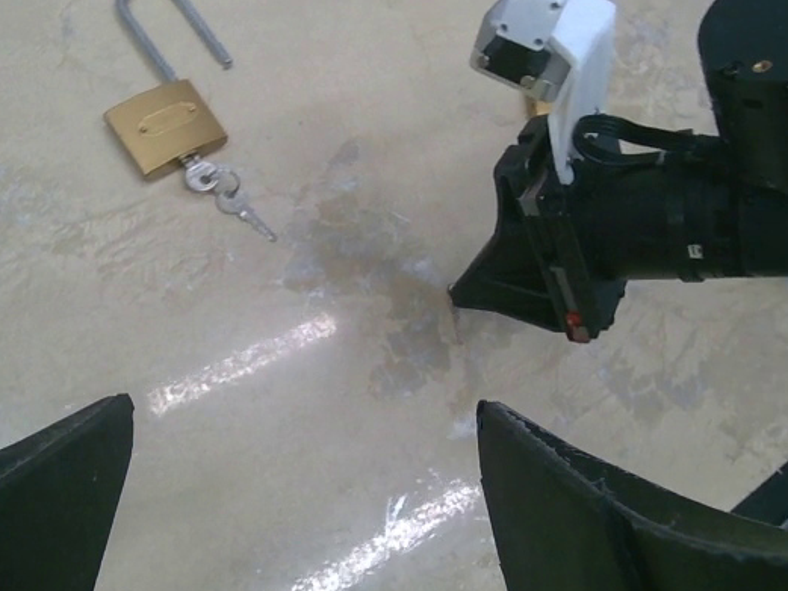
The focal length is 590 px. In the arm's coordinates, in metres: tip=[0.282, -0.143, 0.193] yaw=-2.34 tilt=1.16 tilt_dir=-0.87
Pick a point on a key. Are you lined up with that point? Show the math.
Key: pixel (232, 203)
Where the gripper would land, going straight down: (236, 456)
Error right in the picture ≈ -0.010 m
Error up in the picture ≈ 0.149 m
Picture right, in the arm's axes = (cos(yaw), sin(yaw)) = (cos(-2.34), sin(-2.34)) = (-0.696, -0.718)
Picture up, in the arm's axes = (-sin(yaw), cos(yaw)) = (0.718, -0.696)
Move = error right × picture right + error up × picture up = -0.010 × (-0.696, -0.718) + 0.149 × (0.718, -0.696) = (0.114, -0.097) m
New position = tip + move = (0.282, -0.143) + (0.114, -0.097) = (0.396, -0.240) m
Distance to move = √(0.114² + (-0.097)²) = 0.150 m
Lined up (within 0.02 m)? 0.150 ≥ 0.02, so no
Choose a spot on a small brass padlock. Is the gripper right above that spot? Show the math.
Small brass padlock: pixel (165, 126)
Where the gripper would land, going straight down: (236, 456)
Error right in the picture ≈ -0.053 m
Error up in the picture ≈ 0.187 m
Picture right, in the arm's axes = (cos(yaw), sin(yaw)) = (cos(-2.34), sin(-2.34)) = (-0.696, -0.718)
Picture up, in the arm's axes = (-sin(yaw), cos(yaw)) = (0.718, -0.696)
Move = error right × picture right + error up × picture up = -0.053 × (-0.696, -0.718) + 0.187 × (0.718, -0.696) = (0.171, -0.092) m
New position = tip + move = (0.282, -0.143) + (0.171, -0.092) = (0.453, -0.235) m
Distance to move = √(0.171² + (-0.092)²) = 0.194 m
Lined up (within 0.02 m)? 0.194 ≥ 0.02, so no
